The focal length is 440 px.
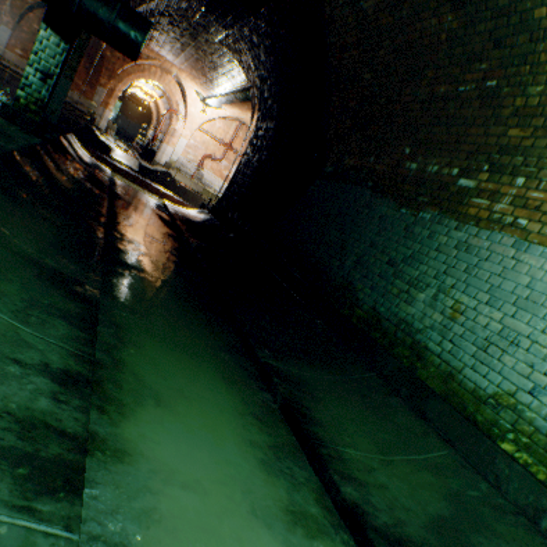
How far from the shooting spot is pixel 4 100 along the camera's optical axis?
21.6 m

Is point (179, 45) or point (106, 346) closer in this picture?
point (106, 346)

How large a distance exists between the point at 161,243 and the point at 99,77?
21.1 m

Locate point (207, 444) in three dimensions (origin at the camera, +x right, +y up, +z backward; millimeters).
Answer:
(-398, -1032, -2520)

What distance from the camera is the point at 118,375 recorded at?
8.79 feet

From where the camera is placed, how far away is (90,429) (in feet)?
6.70

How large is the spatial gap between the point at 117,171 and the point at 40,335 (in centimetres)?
2386

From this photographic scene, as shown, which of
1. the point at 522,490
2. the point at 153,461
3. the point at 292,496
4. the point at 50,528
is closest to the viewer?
the point at 50,528

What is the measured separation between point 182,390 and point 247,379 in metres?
1.01

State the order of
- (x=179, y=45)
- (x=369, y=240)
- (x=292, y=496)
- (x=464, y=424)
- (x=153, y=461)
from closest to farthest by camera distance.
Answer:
(x=153, y=461)
(x=292, y=496)
(x=464, y=424)
(x=369, y=240)
(x=179, y=45)

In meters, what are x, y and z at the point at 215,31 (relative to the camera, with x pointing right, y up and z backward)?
(-1.79, 6.97, -13.99)

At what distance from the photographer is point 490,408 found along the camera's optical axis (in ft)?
12.5

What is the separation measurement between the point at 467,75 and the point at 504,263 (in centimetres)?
252

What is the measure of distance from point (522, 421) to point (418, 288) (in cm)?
192

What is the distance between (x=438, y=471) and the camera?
3.40m

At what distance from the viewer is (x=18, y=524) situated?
4.01ft

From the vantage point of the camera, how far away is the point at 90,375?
2.26 meters

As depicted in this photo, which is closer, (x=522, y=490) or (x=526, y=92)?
(x=522, y=490)

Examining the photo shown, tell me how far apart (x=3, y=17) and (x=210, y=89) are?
11063 millimetres

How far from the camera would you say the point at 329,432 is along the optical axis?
3437 millimetres

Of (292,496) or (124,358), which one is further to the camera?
(124,358)

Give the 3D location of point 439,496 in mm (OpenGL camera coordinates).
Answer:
(1176, -1605, -3123)

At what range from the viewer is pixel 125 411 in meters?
2.36
